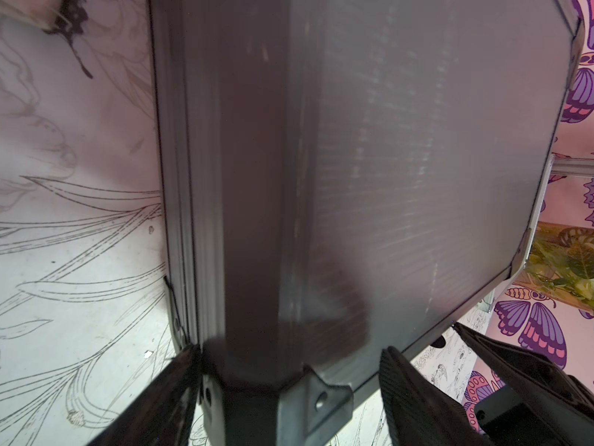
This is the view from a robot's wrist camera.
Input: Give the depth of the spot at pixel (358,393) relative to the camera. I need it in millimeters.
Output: Close to 107mm.
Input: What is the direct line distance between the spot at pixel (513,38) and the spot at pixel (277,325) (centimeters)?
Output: My estimate is 16cm.
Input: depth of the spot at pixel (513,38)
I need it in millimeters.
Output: About 118mm.
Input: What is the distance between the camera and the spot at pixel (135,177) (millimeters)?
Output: About 124mm from the camera.
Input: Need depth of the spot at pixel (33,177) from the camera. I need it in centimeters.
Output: I'd estimate 10cm.
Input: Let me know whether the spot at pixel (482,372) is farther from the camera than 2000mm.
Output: No.
